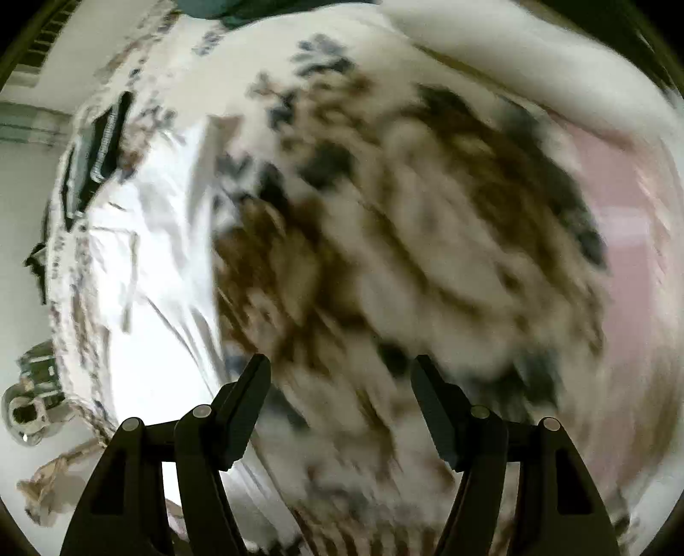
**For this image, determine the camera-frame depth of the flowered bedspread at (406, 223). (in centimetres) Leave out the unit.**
19.1

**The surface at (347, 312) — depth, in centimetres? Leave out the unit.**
20.5

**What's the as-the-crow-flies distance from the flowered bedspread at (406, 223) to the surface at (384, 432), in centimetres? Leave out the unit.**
17.1

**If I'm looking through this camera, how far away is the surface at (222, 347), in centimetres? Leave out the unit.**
24.3

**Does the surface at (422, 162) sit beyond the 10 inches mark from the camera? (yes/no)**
no

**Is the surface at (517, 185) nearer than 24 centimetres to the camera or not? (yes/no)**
yes

